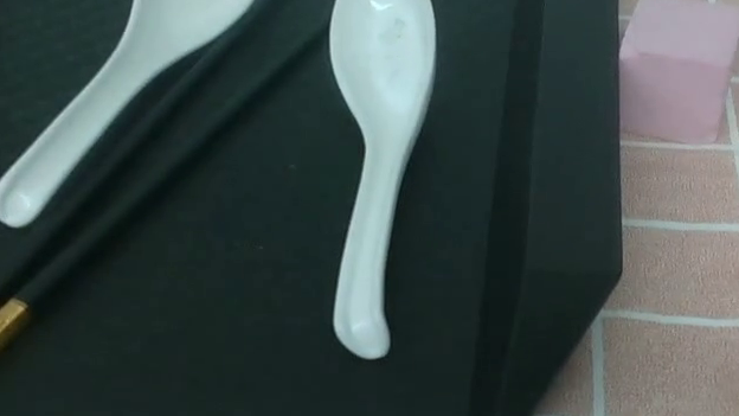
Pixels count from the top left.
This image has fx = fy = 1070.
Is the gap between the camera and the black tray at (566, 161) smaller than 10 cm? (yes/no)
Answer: no
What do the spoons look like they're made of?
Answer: They look like glossy white ceramic or a similar hard plastic.
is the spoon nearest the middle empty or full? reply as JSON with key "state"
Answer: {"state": "empty"}
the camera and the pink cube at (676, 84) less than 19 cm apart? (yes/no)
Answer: no
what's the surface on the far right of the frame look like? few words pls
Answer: pinkish with a pale grid pattern
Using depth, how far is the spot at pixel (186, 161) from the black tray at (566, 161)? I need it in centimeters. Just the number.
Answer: 13.6
